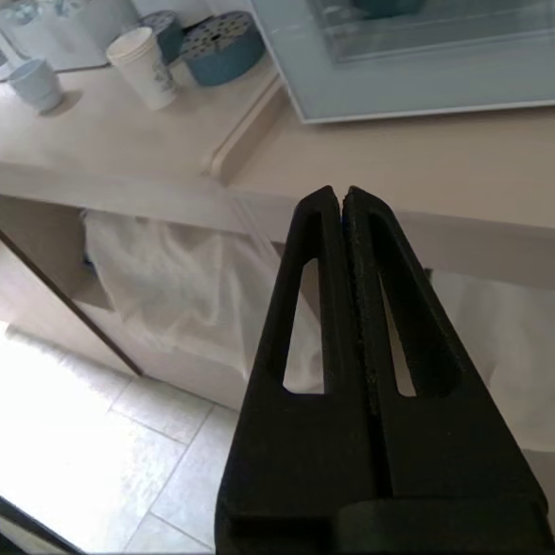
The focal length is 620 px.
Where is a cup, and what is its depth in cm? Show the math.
Pixel: (134, 56)
Edge pixels: (124, 33), (162, 108)
Span in pixels = √((162 - 124)² + (108 - 33)²) = 84 px
True span ≈ 11.6 cm
Depth = focal length × true span / span in pixels = 620 × 11.6 / 84 = 85.6 cm
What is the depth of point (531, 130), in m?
0.574
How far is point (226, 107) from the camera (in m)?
0.831
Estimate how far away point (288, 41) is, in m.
0.635
